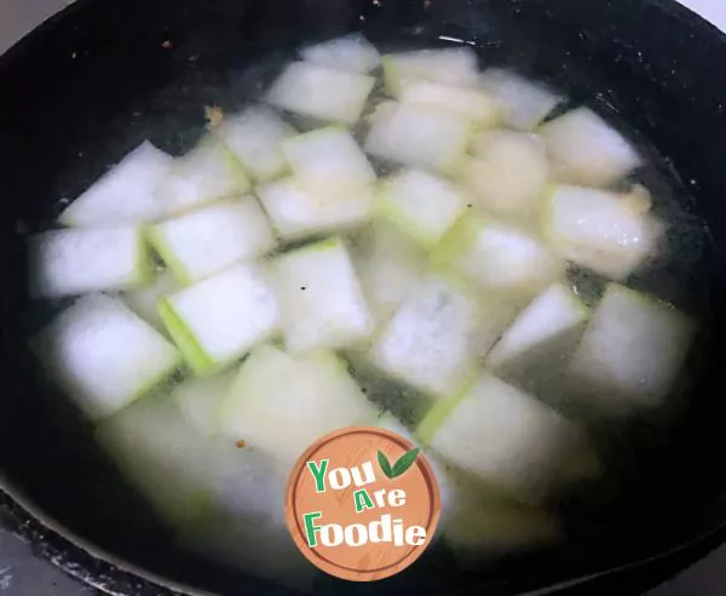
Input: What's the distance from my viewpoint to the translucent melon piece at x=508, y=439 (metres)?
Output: 0.369 m
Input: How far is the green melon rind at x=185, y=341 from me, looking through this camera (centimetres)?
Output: 38.0 cm
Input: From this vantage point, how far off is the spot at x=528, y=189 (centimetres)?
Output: 42.0 cm
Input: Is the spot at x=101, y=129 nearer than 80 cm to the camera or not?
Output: yes
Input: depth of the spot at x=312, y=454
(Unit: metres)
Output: 0.364 m
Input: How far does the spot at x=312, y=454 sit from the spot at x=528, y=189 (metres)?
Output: 0.121 m
